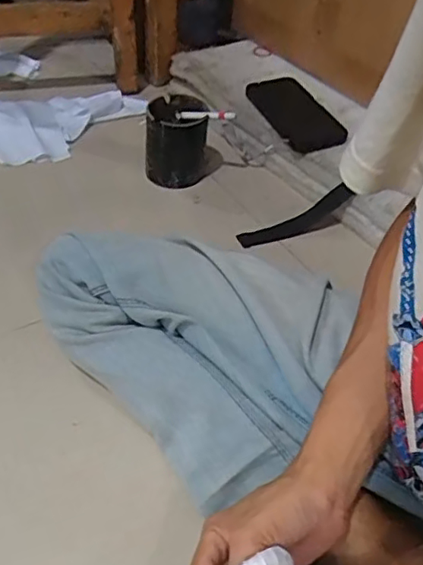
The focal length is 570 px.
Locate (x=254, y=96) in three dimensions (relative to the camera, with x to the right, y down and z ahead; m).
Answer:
(0.062, -0.272, 0.873)

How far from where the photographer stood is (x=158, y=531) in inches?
17.53

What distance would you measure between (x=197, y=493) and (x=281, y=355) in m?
0.135

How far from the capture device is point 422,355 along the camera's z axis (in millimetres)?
328

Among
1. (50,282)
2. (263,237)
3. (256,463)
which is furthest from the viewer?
(263,237)

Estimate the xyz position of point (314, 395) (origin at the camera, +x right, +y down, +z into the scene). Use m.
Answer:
(0.083, 0.093, 0.464)

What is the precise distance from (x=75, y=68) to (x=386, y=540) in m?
0.909

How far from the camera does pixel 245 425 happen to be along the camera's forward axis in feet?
1.490

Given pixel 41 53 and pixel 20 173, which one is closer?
pixel 20 173

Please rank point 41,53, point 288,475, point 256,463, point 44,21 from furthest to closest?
point 41,53 > point 44,21 > point 256,463 > point 288,475

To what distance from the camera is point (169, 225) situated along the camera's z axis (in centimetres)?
76.0

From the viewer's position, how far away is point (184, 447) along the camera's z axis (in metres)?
0.467

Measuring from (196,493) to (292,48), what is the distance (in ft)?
2.486

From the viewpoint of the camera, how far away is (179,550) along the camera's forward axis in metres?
0.438

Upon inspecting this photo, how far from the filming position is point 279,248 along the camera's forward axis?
73.3 centimetres

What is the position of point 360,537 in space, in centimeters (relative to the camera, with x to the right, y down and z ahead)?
(11.1, 19.1, 41.9)

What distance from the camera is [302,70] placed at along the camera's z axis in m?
0.934

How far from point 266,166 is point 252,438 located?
0.489 meters

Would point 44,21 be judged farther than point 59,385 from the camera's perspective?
Yes

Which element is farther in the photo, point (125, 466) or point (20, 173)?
point (20, 173)

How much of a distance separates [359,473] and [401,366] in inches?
3.94

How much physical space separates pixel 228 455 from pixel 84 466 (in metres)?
0.131

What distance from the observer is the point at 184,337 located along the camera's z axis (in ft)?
1.613
